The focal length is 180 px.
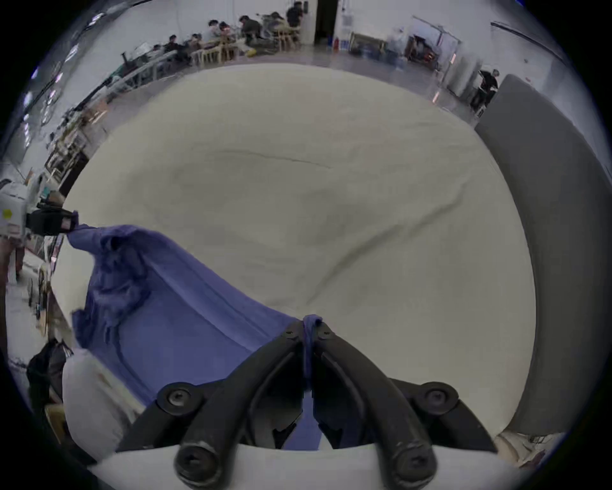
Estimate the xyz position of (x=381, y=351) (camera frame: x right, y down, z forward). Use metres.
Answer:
(0.111, 0.156, 0.222)

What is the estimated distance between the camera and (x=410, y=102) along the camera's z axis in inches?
22.39

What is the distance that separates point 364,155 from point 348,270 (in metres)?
0.268

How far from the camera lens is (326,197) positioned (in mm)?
313

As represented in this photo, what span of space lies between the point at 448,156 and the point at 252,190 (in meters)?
0.590

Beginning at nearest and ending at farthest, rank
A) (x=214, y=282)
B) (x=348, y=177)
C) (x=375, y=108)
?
(x=214, y=282) < (x=348, y=177) < (x=375, y=108)

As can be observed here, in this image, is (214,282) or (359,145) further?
(359,145)

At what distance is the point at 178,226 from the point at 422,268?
0.442 metres

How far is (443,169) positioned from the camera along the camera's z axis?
1.258ft

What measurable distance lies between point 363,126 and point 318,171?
0.802 ft

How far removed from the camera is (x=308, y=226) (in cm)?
29.0

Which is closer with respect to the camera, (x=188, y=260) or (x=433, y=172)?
(x=188, y=260)

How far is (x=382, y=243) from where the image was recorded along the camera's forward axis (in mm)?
286

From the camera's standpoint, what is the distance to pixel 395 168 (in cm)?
35.8

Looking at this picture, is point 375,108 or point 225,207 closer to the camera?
point 225,207

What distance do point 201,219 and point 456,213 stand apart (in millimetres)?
543

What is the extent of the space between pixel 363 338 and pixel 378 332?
24mm

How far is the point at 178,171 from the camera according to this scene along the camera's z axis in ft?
1.074

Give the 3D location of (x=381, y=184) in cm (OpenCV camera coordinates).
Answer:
(15.2, -12.4, 33.4)

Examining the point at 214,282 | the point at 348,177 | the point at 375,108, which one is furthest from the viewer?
the point at 375,108

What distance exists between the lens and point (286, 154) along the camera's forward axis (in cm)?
34.9

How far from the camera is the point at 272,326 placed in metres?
0.235

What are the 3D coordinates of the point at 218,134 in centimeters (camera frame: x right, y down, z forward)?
(-22.6, -28.8, 37.8)
